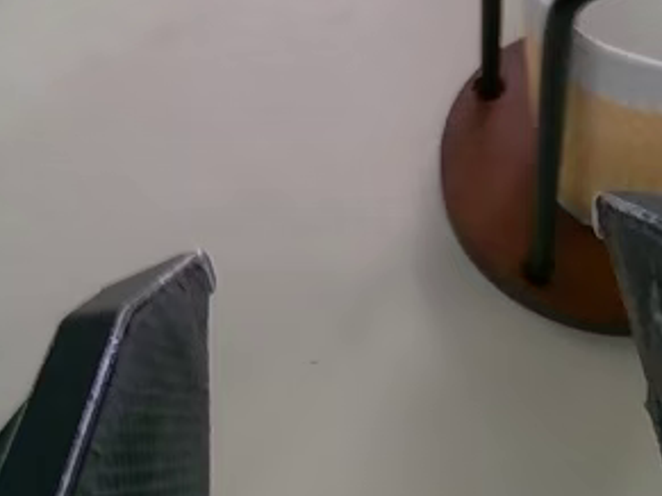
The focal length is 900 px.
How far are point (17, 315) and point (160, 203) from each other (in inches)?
2.08

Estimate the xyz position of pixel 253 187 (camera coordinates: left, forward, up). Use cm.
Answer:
(2.3, 27.2, 1.9)

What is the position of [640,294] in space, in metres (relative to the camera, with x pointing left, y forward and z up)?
(-0.031, 0.091, -0.005)

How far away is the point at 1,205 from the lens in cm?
27.9

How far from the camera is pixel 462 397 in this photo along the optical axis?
0.23 metres

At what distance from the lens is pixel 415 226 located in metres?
0.26

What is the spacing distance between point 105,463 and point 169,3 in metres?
0.27

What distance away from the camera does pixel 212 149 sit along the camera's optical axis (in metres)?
0.28

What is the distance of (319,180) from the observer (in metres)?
0.27

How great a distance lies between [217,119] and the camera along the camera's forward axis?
0.940ft

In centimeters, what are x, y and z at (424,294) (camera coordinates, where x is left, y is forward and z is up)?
(-2.6, 25.0, -1.3)

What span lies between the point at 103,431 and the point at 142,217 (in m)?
0.21

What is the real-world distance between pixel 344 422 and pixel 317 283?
4.1 cm

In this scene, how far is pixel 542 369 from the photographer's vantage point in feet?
0.78

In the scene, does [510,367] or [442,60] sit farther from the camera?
[442,60]

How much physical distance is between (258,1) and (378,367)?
144 millimetres

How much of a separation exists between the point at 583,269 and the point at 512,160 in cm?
3.9

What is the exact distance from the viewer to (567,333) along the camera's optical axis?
0.791ft

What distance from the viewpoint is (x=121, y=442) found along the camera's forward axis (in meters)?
0.07
